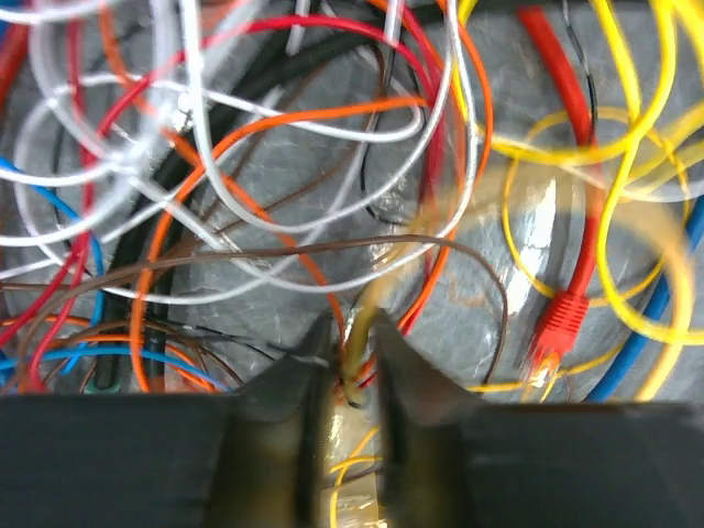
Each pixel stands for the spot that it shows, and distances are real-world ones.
Pixel x=191, y=301 lies at a distance from pixel x=468, y=136 of about 10.1 centimetres.
The camera is separated from pixel x=548, y=259 by 16.0 centimetres.
From the viewpoint of this photo, pixel x=651, y=21 is 13.1 centimetres away.
Pixel x=559, y=473 is at a depth of 3.0 centimetres.
The photo places pixel x=191, y=301 at a depth of 14.0 centimetres.
Pixel x=274, y=20 lies at roughly 11.0 centimetres from the camera.
The range from the camera to pixel x=468, y=136 is 12.7 centimetres.
The actual distance between pixel x=426, y=304 and pixel x=651, y=21 is close to 11.4 centimetres.
